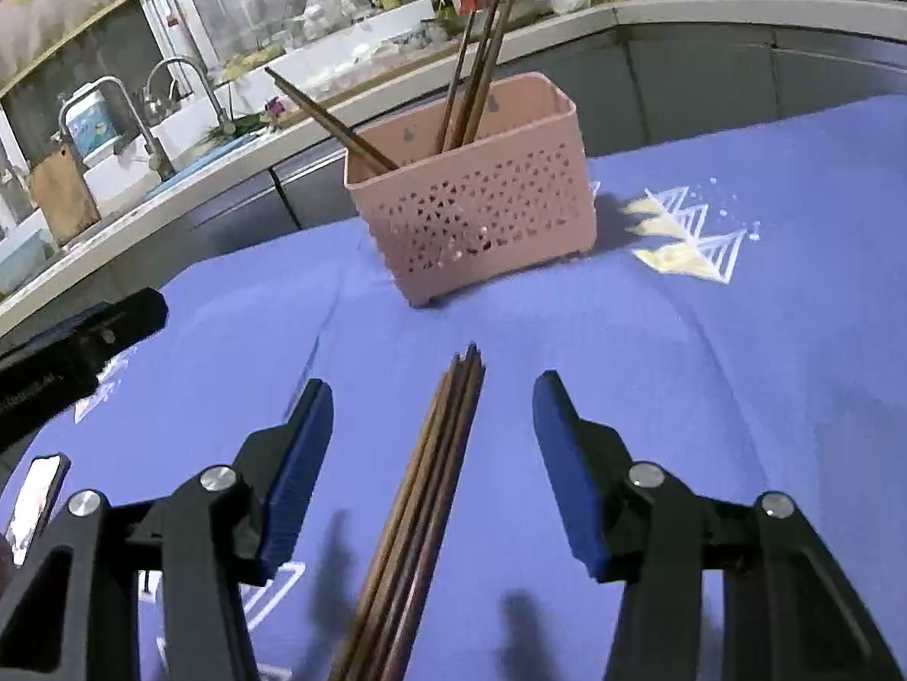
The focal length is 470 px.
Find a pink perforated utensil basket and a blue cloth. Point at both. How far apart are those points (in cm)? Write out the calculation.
Pink perforated utensil basket: at (506, 202), depth: about 31.2 cm
Blue cloth: at (744, 371), depth: about 19.6 cm
Offset across the image: about 14.5 cm
Depth offset = 31.2 - 19.6 = 11.6 cm
Total distance = sqrt(offset across the image^2 + depth offset^2) = sqrt(14.5^2 + 11.6^2) = 18.6 cm
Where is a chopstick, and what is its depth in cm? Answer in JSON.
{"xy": [358, 143], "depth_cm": 35.9}
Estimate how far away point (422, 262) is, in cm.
33.2
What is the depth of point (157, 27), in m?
1.084
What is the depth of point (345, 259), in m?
0.467
